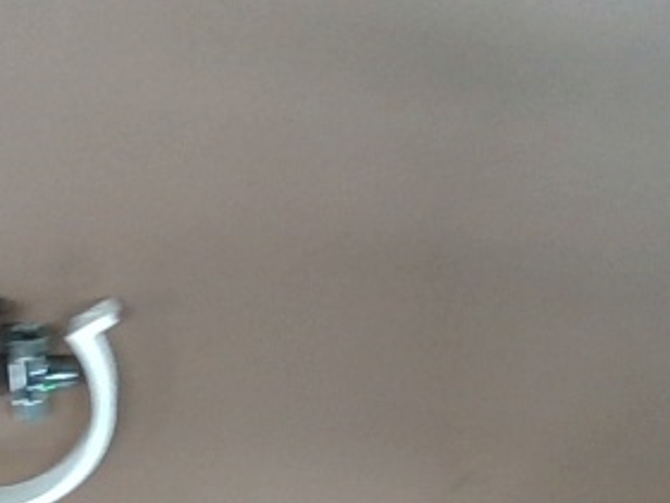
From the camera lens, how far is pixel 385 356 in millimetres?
582

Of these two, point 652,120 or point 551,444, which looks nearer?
point 652,120

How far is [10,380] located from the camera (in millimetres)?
509

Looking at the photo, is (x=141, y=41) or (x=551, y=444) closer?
(x=141, y=41)

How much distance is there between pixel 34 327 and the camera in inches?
20.28

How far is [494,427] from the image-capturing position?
24.38 inches

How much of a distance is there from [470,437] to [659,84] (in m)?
0.24

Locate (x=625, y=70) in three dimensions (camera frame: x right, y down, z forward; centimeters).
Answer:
(15.9, -9.8, 55.2)

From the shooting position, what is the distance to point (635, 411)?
63.9 cm

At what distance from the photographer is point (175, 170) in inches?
20.18

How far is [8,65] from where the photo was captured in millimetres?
474

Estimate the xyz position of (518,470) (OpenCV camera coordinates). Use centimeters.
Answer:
(12.3, 15.0, 63.6)

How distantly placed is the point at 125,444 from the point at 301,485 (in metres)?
0.12

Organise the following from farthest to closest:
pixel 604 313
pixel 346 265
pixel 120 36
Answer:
pixel 604 313 > pixel 346 265 > pixel 120 36

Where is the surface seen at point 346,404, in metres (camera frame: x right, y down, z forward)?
(0.007, 0.098, 0.588)

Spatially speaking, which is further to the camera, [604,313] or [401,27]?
[604,313]

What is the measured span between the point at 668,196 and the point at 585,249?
2.21 inches

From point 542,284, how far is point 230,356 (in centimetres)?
19.6

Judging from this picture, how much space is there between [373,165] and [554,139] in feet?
0.35

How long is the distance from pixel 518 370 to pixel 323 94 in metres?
0.22

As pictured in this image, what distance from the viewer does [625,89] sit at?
556 mm

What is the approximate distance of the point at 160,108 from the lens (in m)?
0.50

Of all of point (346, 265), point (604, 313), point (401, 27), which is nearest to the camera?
point (401, 27)
